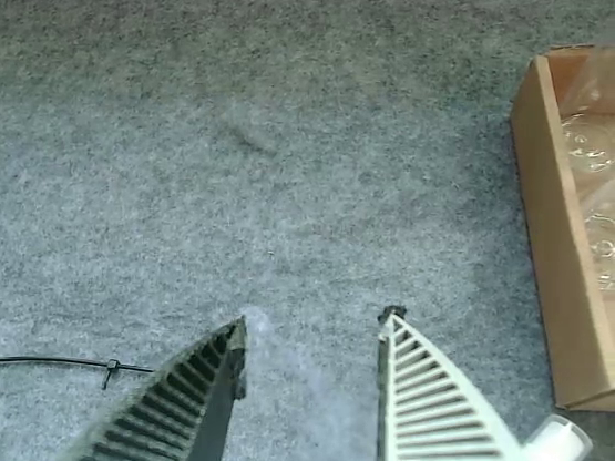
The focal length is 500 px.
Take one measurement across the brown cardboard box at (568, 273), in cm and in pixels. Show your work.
Actual size: about 15.3 cm
Opposite edges: (546, 53), (583, 409)
Size in pixels = sqrt((583 - 546)^2 + (409 - 53)^2) = 358 px
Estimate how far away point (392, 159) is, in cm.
25.8
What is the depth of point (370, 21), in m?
0.298
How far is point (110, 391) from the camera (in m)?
0.225
